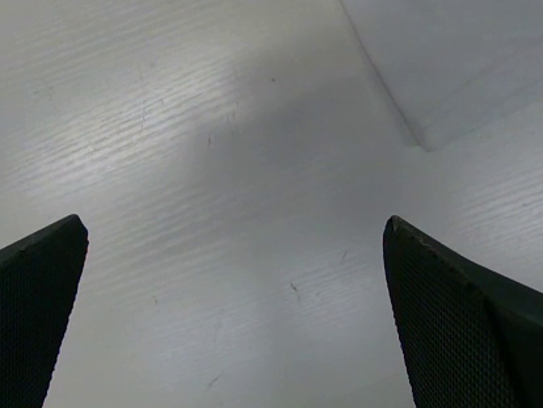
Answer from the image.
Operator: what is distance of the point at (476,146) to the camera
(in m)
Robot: 0.302 m.
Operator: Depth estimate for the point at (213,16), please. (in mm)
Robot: 280 mm.
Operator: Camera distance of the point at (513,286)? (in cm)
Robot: 9.3 cm.
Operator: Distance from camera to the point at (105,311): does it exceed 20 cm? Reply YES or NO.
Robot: YES.
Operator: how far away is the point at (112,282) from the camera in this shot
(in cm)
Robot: 31.2 cm.
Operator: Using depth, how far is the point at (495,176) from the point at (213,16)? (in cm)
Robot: 18.8 cm.
